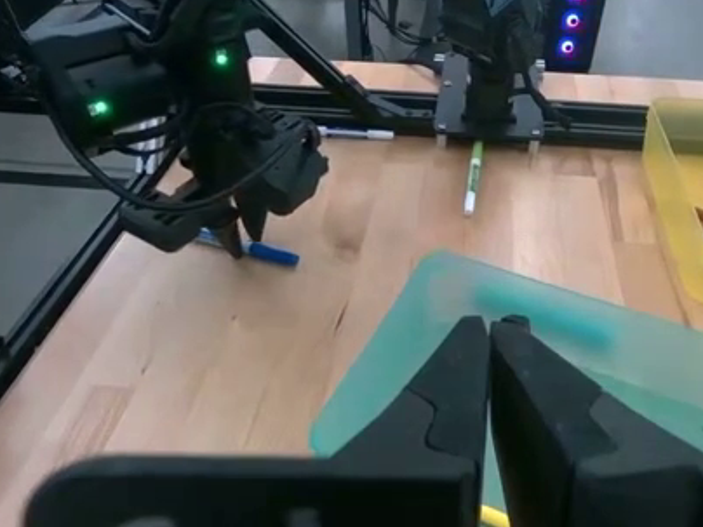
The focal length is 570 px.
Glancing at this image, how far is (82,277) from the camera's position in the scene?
1.777 ft

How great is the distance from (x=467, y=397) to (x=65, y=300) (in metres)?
0.519

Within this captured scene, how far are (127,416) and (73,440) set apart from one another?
0.036 metres

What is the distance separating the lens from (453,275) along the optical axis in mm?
428

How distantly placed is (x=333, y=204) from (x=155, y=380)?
240 millimetres

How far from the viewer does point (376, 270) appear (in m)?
0.512

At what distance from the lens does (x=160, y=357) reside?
0.463m

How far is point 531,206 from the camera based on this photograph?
56.3 cm

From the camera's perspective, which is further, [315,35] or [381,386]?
[315,35]

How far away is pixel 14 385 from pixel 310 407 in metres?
0.225

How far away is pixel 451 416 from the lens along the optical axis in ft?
0.220

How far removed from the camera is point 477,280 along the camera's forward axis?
42.4 cm

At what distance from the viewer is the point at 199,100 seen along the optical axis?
1.325 feet

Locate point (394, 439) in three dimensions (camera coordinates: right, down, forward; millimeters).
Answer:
(5, 19, 63)

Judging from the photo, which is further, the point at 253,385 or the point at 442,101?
the point at 442,101

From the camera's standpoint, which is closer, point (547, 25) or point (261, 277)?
point (261, 277)

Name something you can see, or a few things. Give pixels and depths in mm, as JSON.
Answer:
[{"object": "blue marker", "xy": [268, 256], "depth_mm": 528}, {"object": "green tray", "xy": [399, 360], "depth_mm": 436}]

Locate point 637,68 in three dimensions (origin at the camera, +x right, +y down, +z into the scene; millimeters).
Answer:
(1409, -963, 2594)
